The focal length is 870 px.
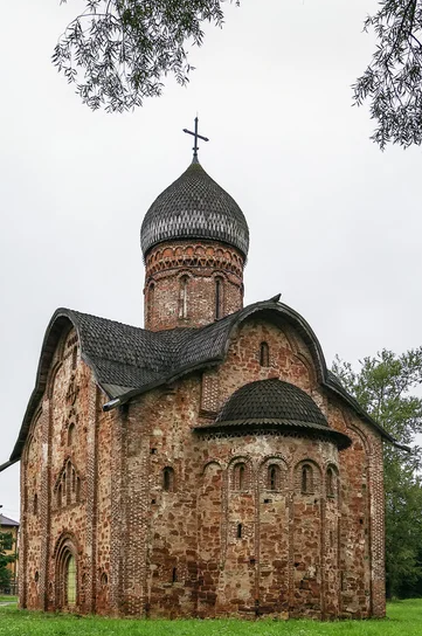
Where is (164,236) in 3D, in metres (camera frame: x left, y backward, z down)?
(1.28, -23.74, -2.23)

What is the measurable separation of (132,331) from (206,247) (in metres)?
4.12

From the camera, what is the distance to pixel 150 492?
685 inches

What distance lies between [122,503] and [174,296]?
297 inches

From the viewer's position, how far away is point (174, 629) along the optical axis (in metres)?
12.7

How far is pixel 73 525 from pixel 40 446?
147 inches

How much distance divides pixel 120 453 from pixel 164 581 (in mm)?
2654

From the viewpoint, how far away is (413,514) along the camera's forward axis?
30721 millimetres

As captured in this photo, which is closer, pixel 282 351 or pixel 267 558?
pixel 267 558

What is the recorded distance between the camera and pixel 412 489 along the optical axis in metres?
30.6

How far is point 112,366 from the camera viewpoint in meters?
18.8

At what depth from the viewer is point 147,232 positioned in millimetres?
24273

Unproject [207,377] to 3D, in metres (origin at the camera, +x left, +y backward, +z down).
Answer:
(0.08, -18.55, 1.26)

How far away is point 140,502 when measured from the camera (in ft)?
56.3

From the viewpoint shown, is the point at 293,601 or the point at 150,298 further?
the point at 150,298

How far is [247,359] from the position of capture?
1940 centimetres

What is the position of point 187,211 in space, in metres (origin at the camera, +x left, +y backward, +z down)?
(0.64, -23.77, -2.93)

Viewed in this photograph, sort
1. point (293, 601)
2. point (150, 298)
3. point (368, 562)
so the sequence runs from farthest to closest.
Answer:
1. point (150, 298)
2. point (368, 562)
3. point (293, 601)

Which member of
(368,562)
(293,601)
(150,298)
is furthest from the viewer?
(150,298)

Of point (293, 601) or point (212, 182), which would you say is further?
point (212, 182)

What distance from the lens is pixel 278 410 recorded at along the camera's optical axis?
17651mm

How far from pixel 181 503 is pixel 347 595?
469cm

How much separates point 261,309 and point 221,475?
3.88 meters
